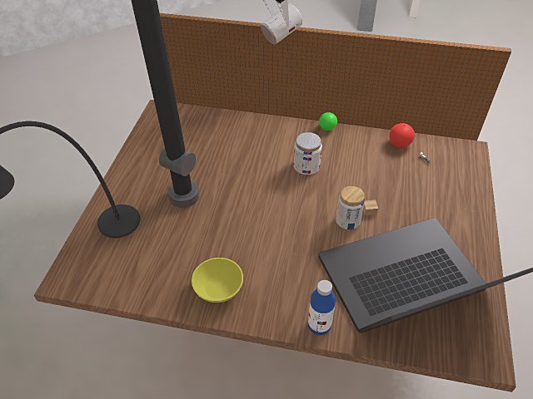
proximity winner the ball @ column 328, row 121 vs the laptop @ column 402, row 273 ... the laptop
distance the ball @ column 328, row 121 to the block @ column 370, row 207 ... 0.4 m
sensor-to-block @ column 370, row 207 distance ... 1.4 m
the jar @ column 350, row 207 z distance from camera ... 1.3 m
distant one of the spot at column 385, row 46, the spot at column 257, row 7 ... the spot at column 257, row 7
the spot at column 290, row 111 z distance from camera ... 1.9 m
